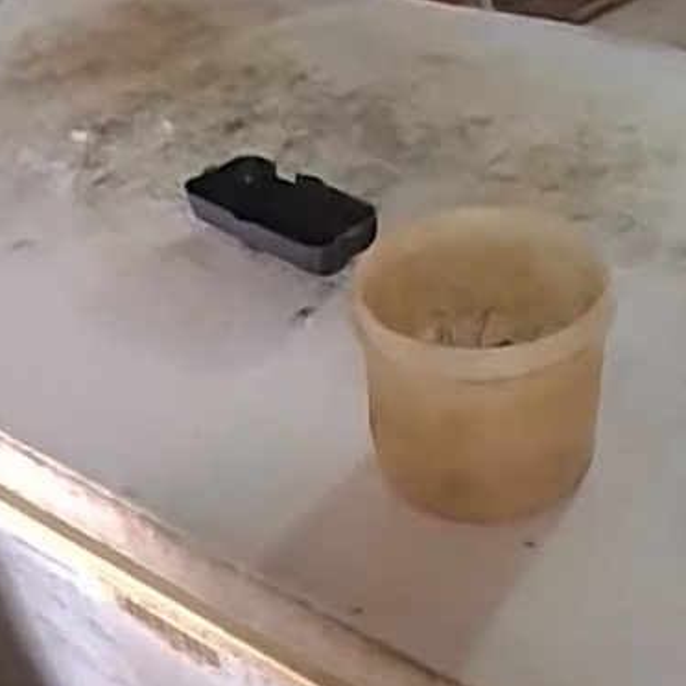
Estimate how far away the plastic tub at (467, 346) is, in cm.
44.6
